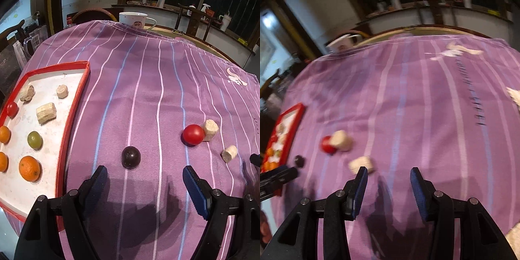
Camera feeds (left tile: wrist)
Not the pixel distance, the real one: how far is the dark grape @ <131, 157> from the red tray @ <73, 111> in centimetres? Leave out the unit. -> 10.8
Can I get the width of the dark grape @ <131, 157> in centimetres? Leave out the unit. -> 2.4
